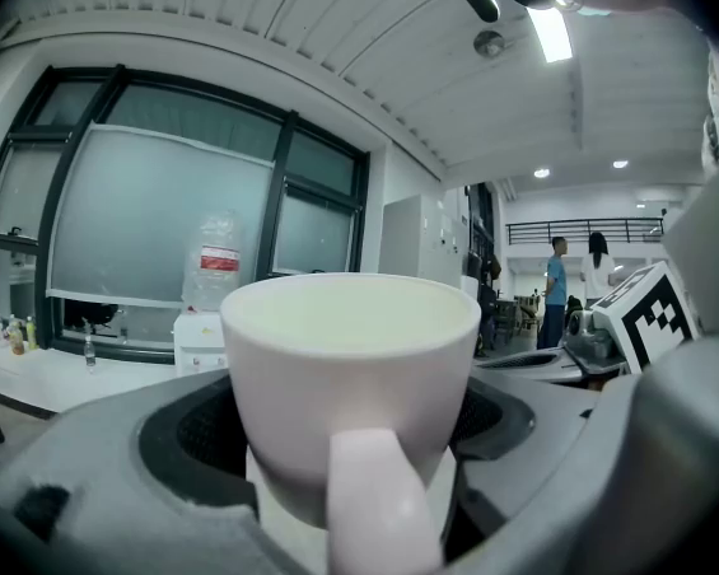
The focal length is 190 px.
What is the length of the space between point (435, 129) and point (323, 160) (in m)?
1.33

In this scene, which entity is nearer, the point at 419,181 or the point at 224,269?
the point at 224,269

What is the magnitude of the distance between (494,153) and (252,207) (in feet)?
9.24

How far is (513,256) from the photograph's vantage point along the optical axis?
538.9cm

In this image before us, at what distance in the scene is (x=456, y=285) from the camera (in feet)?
6.05

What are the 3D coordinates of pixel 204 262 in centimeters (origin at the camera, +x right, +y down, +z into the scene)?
(-64.4, -9.5, 65.3)

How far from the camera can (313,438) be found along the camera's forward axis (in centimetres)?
5.9

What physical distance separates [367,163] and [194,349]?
2186 millimetres

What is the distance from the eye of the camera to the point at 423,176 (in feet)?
6.99

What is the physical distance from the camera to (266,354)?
0.05 m

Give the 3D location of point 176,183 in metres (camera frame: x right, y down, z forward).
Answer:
(-1.234, -0.689, 0.863)

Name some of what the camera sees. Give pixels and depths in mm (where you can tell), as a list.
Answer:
- cup (350, 388)
- dispenser (199, 336): 633 mm

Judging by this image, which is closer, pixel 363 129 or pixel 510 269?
pixel 363 129

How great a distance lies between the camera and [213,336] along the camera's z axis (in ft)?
2.20

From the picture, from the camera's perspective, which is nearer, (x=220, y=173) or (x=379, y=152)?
(x=220, y=173)

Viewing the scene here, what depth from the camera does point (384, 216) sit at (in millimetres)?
1671

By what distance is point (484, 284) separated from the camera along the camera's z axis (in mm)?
2520

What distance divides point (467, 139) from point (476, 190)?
317.3 centimetres
